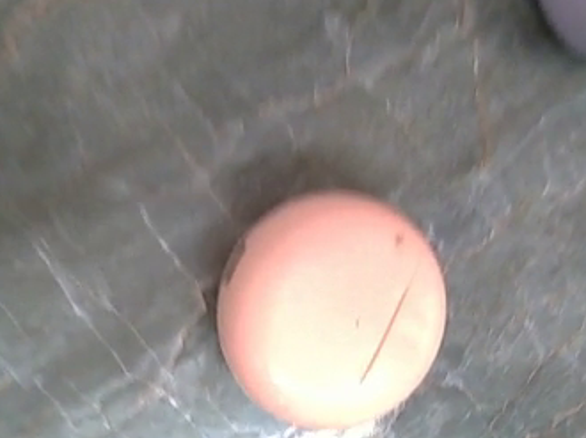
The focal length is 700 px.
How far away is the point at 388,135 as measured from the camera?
162 millimetres

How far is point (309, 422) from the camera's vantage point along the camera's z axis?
14.0cm

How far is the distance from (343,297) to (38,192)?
0.205 ft

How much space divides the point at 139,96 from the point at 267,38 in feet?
0.10

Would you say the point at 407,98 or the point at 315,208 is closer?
the point at 315,208

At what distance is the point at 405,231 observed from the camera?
0.14 meters

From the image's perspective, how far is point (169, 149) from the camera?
141 millimetres

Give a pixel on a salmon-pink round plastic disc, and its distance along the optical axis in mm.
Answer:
(334, 311), 137 mm

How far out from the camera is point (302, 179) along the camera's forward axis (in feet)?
0.51

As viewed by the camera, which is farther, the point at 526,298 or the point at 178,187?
the point at 526,298

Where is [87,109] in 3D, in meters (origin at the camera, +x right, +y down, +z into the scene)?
(-0.040, -0.021, 0.134)

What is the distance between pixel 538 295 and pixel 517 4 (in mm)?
74

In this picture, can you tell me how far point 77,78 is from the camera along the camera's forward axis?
0.13 metres

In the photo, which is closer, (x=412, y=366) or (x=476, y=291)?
(x=412, y=366)

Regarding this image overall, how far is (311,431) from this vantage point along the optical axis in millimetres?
163

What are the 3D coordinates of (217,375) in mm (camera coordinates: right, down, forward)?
(-17, 34, 151)

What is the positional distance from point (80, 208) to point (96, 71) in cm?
2.7

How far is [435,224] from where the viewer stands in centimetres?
17.0
